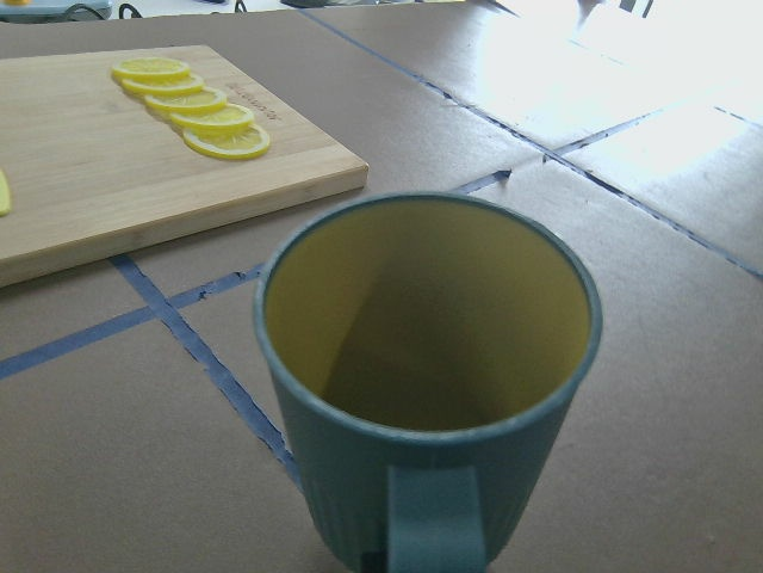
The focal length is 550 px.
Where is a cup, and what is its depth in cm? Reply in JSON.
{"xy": [438, 423], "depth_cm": 19.9}
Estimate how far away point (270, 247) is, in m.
0.34
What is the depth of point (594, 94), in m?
0.70
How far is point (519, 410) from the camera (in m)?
0.17
